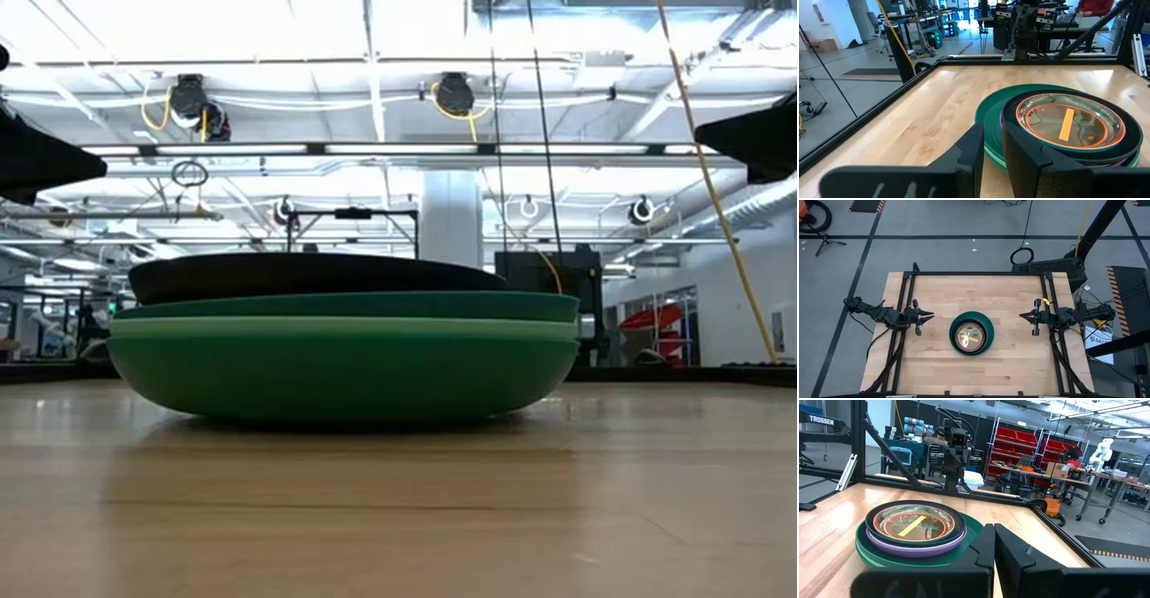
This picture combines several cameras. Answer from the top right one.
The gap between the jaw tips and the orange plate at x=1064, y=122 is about 22.1 cm.
